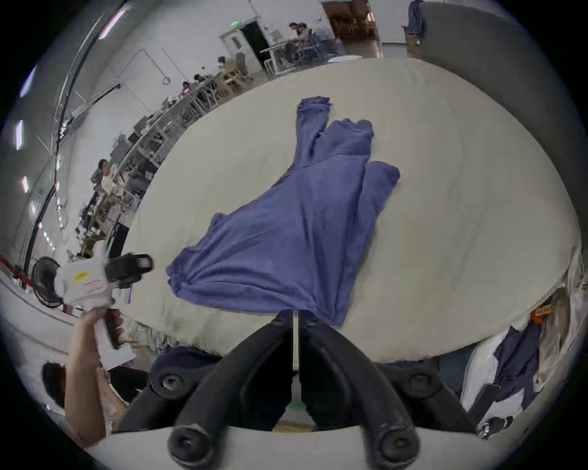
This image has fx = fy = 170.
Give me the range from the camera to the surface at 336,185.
28.4 cm
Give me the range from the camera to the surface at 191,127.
109.7 cm
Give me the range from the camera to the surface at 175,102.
178.5 cm
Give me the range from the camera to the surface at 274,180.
37.4 cm
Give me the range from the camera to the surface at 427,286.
18.6 cm
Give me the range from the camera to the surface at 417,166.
26.2 cm
